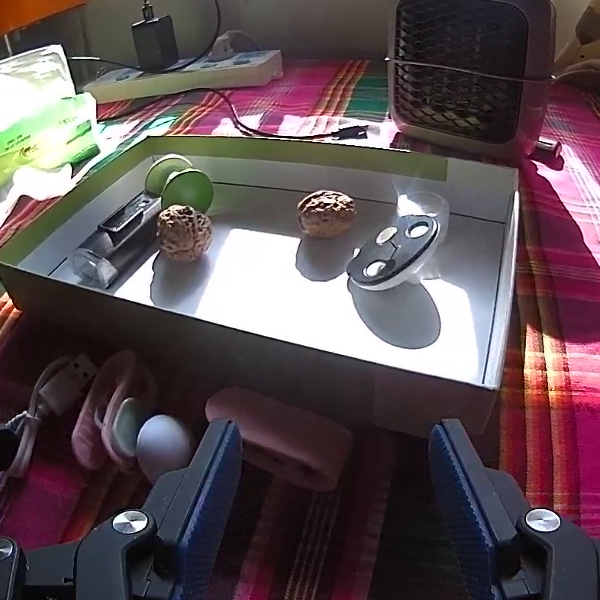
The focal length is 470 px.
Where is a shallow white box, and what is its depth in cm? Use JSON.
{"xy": [268, 314], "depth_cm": 20.6}
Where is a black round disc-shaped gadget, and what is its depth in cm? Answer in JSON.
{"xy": [387, 259], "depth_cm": 20.4}
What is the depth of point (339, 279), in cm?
22.1
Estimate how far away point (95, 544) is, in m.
0.07
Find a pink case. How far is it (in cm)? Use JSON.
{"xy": [298, 446], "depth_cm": 13.8}
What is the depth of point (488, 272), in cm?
21.9
